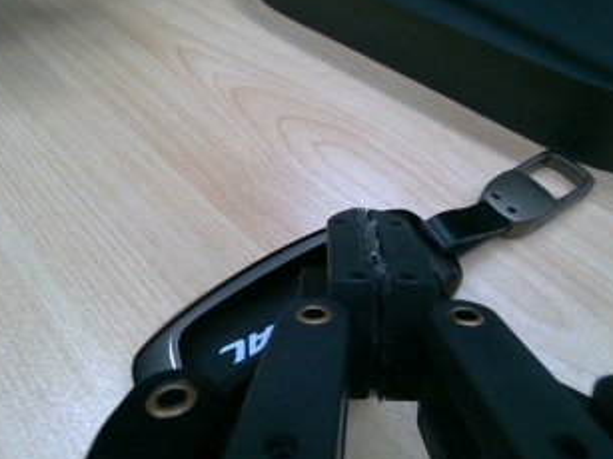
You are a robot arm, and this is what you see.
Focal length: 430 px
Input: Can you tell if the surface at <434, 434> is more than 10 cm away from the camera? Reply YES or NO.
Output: NO.
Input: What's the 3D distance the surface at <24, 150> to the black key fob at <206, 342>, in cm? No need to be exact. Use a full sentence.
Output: The direct distance between the surface at <24, 150> and the black key fob at <206, 342> works out to 13 cm.
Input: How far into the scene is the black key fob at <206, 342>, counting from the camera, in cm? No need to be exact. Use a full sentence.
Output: The black key fob at <206, 342> has a depth from the camera of 10 cm.
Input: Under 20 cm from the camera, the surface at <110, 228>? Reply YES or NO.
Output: YES.
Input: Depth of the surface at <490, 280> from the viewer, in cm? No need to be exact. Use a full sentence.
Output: The range from the camera to the surface at <490, 280> is 13 cm.
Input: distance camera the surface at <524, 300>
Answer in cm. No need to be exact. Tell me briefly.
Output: The surface at <524, 300> sits 12 cm from the camera.
